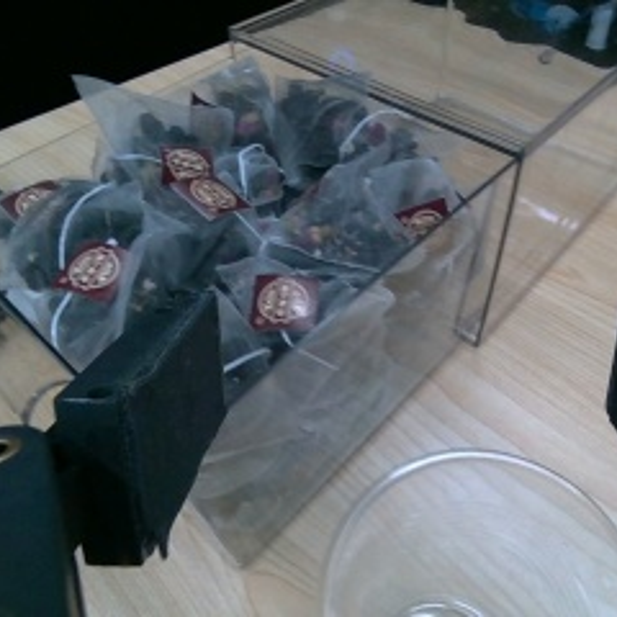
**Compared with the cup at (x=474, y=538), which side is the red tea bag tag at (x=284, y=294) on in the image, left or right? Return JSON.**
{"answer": "left"}

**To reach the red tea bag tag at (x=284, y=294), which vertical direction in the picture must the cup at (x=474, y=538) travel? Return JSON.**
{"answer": "up"}

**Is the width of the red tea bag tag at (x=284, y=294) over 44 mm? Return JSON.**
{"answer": false}

